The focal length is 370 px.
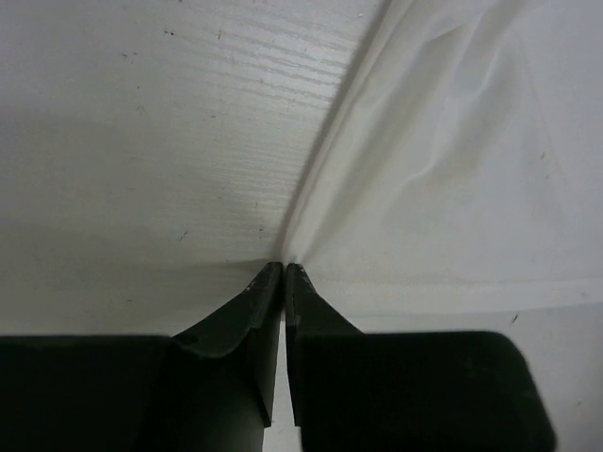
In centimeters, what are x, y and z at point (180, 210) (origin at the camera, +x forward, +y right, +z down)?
(13.5, -4.2, -0.8)

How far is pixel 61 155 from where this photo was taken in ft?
0.385

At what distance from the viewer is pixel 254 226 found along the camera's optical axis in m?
0.146

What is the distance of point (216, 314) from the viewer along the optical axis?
9.2 cm

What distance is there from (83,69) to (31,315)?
8.6 centimetres

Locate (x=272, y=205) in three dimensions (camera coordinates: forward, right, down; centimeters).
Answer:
(14.6, -0.9, -1.0)

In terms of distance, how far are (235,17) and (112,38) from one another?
0.040 meters

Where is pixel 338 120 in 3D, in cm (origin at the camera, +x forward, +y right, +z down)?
(14.5, 1.7, -4.4)

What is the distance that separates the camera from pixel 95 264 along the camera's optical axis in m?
0.130

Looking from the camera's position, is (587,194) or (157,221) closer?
(157,221)

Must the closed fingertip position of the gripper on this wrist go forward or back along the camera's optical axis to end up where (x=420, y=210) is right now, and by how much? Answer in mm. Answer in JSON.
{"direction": "forward", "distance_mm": 21}

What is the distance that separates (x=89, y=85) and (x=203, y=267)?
7.3 centimetres

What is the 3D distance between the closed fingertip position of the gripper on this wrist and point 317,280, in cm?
2.0

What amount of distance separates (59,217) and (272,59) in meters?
0.091

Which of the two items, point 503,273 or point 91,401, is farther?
point 503,273

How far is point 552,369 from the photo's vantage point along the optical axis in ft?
0.809

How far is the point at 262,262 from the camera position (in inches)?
5.98

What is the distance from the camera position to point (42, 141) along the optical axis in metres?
0.115

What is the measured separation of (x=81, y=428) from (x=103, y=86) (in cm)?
11.6

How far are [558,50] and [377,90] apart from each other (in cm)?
9.9

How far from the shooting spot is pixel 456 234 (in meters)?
0.182

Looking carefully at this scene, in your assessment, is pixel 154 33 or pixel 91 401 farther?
pixel 154 33

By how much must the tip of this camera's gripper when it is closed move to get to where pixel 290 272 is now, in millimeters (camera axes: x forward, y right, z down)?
(-18, 3, -2)

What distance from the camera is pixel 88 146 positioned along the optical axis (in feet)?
0.391

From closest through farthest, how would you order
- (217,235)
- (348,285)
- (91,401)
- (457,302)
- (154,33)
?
(91,401), (154,33), (217,235), (348,285), (457,302)

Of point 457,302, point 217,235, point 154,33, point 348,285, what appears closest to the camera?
point 154,33

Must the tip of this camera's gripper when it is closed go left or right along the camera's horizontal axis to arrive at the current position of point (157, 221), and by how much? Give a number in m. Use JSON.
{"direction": "left", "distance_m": 0.045}
